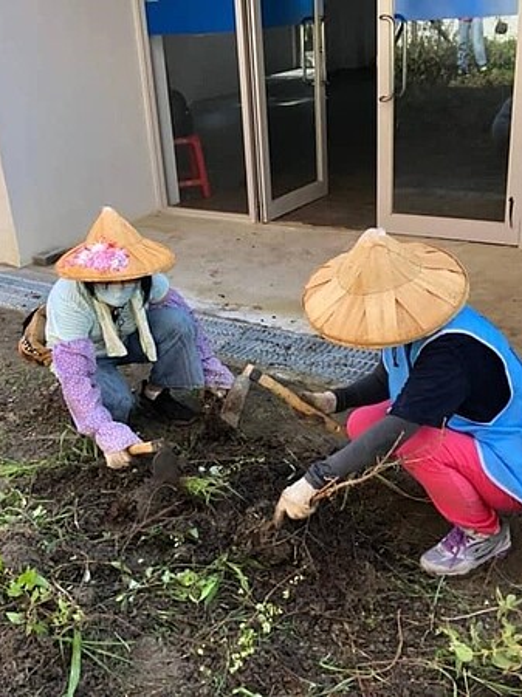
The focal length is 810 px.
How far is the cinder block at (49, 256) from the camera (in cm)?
478.1
